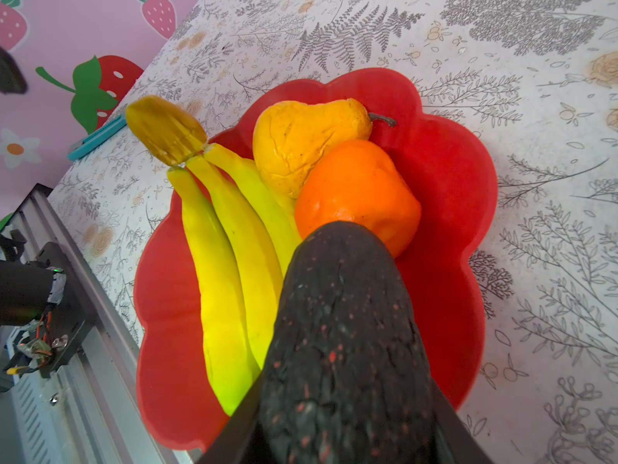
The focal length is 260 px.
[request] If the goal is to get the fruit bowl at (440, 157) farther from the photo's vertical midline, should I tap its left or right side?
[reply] left
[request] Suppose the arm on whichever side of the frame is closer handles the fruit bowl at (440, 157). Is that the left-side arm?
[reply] no
